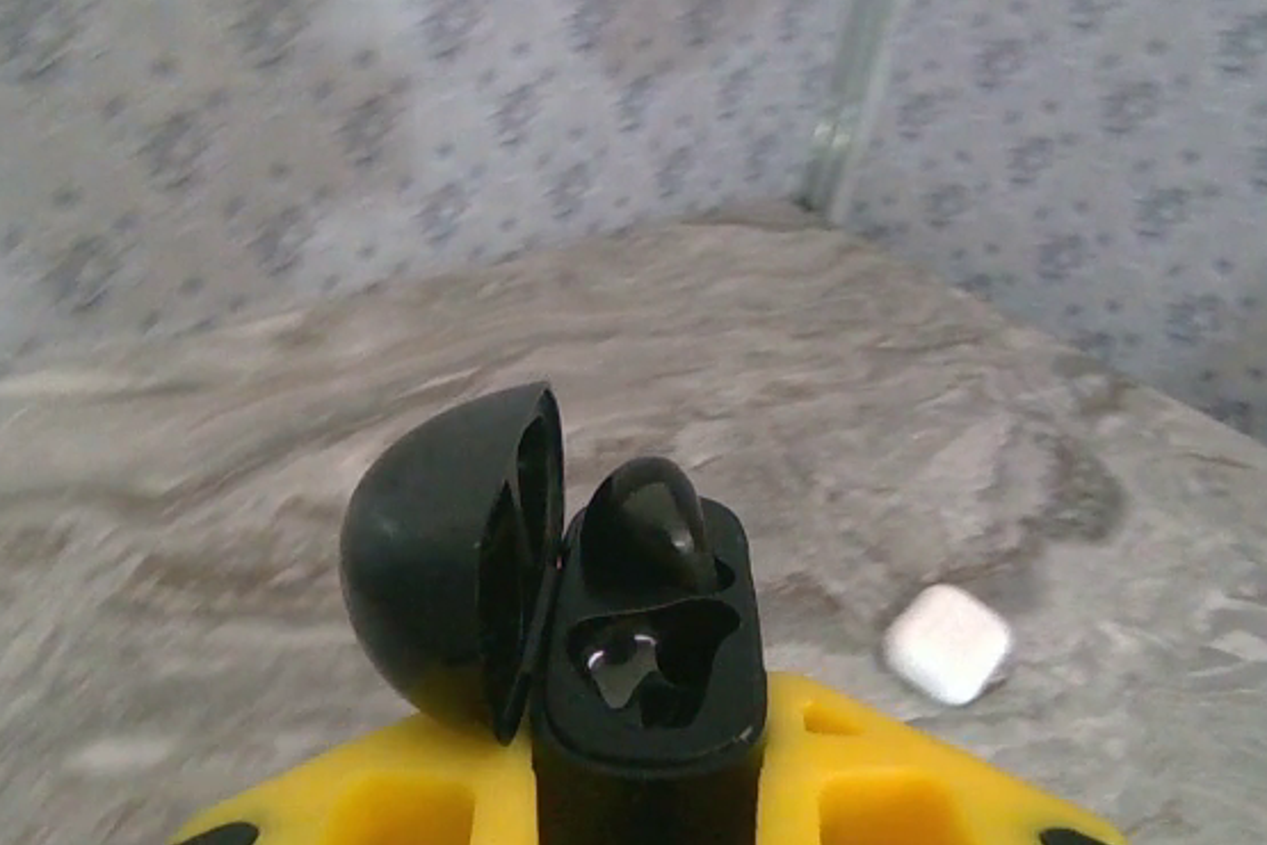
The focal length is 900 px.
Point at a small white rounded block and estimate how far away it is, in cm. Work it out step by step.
Location: (946, 640)
Edges: (905, 613), (994, 680)
Apparent size = √((994 − 905)² + (680 − 613)²) = 111 px
Actual size ≈ 4.6 cm
Distance from the camera = focal length × actual size / apparent size = 900 × 4.6 / 111 = 37.3 cm
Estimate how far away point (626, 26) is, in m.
0.664
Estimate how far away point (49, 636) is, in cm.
34.4
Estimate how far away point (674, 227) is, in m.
0.765
